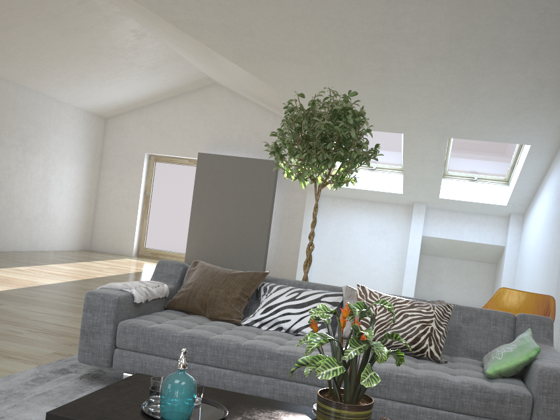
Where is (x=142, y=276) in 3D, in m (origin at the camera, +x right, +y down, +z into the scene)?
(-2.06, 1.00, 8.82)

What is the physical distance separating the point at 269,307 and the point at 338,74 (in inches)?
173

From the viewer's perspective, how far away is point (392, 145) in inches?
357

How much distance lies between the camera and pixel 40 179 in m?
10.7

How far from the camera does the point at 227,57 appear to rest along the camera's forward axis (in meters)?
7.32

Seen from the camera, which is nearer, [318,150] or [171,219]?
[318,150]

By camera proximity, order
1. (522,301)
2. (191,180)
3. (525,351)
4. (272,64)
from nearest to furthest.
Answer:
(525,351)
(522,301)
(272,64)
(191,180)

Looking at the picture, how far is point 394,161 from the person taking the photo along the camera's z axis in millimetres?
9531

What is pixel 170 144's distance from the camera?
12086mm

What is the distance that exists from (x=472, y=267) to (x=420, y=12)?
5.83 meters

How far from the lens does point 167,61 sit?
34.0ft

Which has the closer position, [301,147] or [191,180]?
[301,147]

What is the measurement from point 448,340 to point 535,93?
14.3 feet

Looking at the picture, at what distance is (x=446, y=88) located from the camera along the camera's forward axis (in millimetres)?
6912

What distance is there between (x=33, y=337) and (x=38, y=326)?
40cm

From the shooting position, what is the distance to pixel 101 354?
311 centimetres

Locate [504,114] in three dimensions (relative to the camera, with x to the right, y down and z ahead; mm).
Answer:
(2738, -1162, 7114)

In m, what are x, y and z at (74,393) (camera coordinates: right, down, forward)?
(-1.08, 0.96, 3.05)

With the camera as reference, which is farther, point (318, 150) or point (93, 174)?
point (93, 174)

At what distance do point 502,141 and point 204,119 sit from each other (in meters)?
6.23

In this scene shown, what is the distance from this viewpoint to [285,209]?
11406mm

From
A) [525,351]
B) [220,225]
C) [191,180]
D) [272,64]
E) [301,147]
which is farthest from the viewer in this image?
[191,180]

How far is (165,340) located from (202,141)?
918 cm
